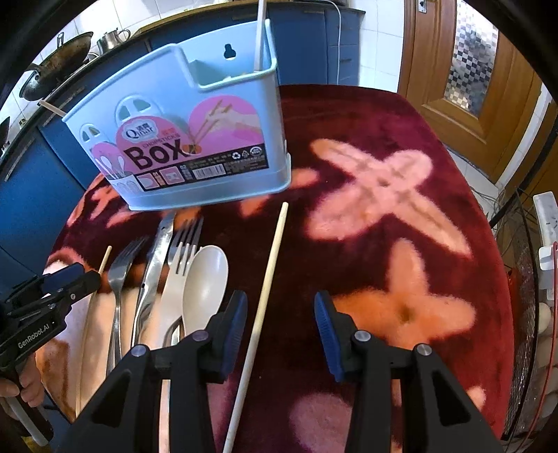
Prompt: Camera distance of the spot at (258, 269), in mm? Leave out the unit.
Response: 139

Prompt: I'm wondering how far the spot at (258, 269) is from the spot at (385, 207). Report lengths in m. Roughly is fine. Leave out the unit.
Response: 0.11

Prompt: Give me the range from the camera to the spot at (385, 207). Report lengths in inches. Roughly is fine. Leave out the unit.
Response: 6

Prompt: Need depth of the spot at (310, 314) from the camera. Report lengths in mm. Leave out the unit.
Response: 119

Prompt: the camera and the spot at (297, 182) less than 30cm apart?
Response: yes

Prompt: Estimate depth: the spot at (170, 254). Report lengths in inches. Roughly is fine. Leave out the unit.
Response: 6

